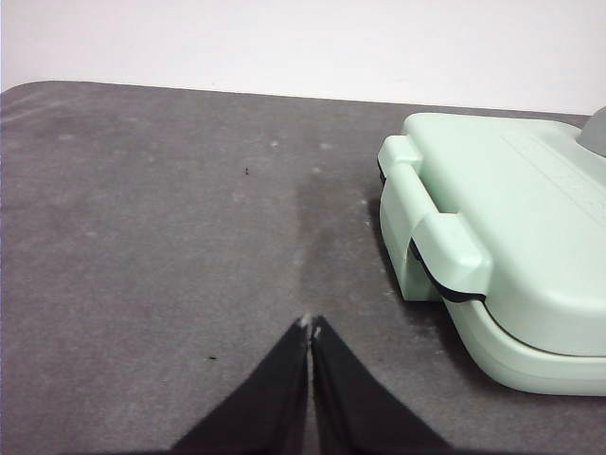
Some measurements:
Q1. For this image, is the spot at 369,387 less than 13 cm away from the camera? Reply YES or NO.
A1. YES

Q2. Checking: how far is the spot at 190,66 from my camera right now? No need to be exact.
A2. 66 cm

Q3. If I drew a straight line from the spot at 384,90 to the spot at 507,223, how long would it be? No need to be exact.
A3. 51 cm

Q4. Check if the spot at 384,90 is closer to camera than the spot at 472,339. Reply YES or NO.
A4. NO

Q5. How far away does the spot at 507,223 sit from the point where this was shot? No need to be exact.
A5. 24 cm

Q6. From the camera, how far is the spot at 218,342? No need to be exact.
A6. 26 cm

